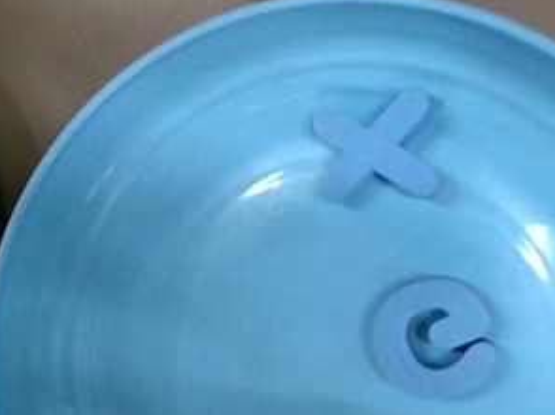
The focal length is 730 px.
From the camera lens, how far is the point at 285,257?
19.3 cm

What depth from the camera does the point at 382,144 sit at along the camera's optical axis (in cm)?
18.3

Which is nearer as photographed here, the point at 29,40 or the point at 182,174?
the point at 182,174

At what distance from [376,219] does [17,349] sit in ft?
0.313

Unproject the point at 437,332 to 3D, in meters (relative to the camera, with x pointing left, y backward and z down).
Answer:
(-0.041, -0.182, 0.032)

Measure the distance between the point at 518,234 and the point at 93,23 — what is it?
0.452 feet

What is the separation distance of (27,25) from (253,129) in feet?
0.284

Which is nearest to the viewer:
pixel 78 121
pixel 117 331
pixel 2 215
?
pixel 78 121

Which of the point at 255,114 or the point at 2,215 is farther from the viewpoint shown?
the point at 2,215

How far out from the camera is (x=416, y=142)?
0.603ft

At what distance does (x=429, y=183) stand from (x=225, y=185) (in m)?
0.053

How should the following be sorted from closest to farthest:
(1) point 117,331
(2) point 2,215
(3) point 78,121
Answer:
(3) point 78,121
(1) point 117,331
(2) point 2,215

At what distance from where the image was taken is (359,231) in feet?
0.616

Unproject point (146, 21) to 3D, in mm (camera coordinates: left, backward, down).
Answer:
(38, -219, -54)

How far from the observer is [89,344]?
0.646ft

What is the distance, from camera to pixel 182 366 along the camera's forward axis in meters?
0.201

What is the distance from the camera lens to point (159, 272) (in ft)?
0.651

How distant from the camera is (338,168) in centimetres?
18.5

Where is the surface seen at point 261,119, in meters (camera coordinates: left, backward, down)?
(0.004, -0.190, -0.022)

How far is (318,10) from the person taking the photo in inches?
6.77

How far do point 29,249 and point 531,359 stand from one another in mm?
127

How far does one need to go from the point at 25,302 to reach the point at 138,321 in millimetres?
29

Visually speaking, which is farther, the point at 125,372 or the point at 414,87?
the point at 125,372
